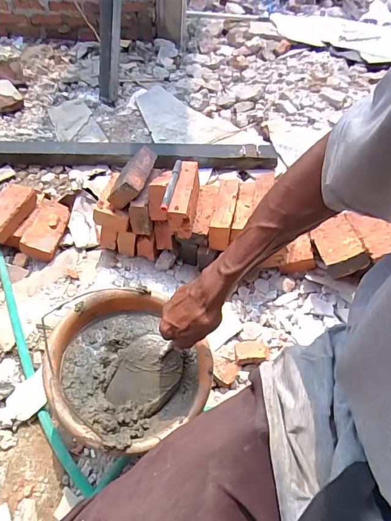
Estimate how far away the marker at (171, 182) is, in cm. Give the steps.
Edges: (180, 159), (163, 211)
Physical size parallel to the image plane ≈ 11.2 cm
Size in the image = √((180 - 163)² + (211 - 159)²) = 55 px
Focal length ≈ 370 px
Distance = focal length × physical size / size in the image = 370 × 11.2 / 55 = 75.3 cm
